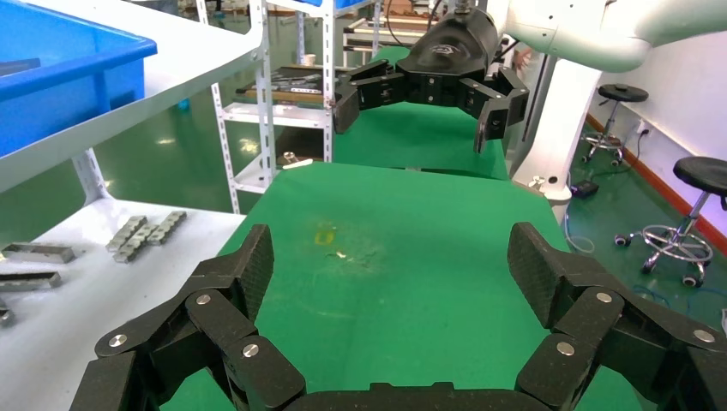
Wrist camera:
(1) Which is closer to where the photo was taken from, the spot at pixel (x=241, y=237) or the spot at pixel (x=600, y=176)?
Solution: spot at pixel (x=241, y=237)
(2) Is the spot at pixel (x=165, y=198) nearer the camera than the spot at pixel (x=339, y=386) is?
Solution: No.
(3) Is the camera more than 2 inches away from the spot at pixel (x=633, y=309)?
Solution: Yes.
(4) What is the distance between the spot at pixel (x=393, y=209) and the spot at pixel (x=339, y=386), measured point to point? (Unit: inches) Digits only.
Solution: 14.4
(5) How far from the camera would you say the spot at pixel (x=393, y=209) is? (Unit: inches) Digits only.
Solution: 28.1
